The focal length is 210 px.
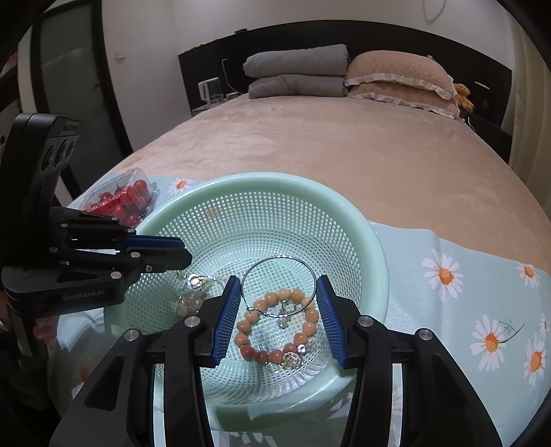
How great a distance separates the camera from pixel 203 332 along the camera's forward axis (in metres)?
0.074

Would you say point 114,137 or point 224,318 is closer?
point 224,318

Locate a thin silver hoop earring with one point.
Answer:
(279, 261)

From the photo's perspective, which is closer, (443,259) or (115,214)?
(443,259)

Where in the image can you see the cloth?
(465,292)

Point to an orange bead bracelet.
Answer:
[276, 330]

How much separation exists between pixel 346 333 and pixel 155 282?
169mm

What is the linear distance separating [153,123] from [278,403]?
2200mm

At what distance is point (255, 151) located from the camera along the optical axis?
43.1cm

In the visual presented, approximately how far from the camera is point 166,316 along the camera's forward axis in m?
0.166

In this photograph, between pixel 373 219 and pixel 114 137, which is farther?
pixel 114 137

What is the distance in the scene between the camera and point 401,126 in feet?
1.753

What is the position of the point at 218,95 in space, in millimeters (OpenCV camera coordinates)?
(-471, -1120, 1478)

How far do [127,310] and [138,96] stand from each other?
206.6 cm

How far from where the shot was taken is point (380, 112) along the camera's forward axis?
26.31 inches

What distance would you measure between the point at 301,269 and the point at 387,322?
0.100 meters

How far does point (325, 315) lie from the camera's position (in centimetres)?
9.7

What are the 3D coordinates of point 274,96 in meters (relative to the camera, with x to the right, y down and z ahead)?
(-0.005, -0.812, 1.114)

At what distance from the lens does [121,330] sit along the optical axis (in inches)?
4.24

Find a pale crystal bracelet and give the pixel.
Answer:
(189, 303)

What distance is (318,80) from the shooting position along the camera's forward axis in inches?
38.21

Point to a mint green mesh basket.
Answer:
[375,254]
